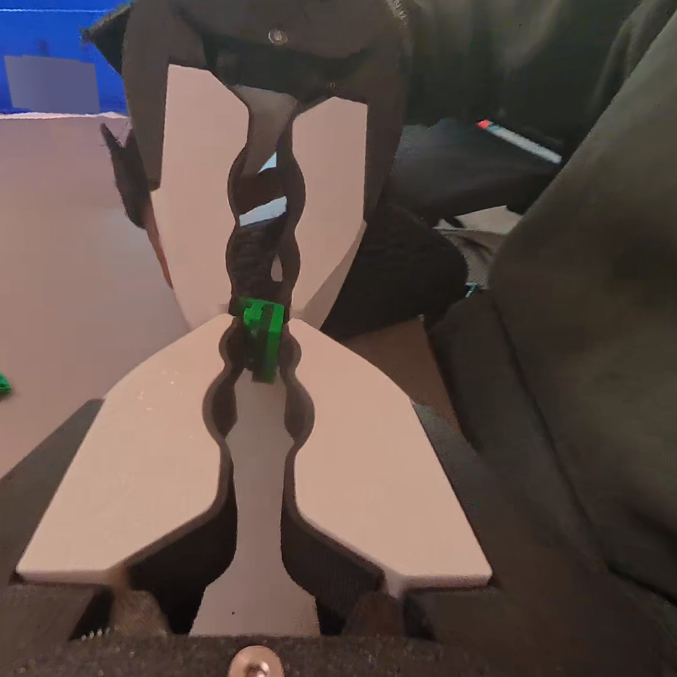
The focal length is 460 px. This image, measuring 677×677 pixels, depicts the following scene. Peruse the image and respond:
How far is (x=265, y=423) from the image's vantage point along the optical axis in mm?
239

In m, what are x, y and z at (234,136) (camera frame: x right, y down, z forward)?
(-0.034, -0.063, 0.145)

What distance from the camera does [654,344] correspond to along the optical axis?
19.3 cm

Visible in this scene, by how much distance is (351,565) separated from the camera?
0.07m

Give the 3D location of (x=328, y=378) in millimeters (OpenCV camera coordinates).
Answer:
(-3, 9, 102)

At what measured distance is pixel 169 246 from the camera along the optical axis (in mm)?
136

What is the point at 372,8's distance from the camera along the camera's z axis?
0.541 ft

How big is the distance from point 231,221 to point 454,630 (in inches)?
4.72

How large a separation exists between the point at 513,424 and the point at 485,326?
5.9cm

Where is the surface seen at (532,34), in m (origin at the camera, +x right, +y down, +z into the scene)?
(0.113, -0.184, 0.316)

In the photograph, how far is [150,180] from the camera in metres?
0.14

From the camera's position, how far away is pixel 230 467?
77mm

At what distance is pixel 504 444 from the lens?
231 millimetres

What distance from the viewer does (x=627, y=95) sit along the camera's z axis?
240 mm
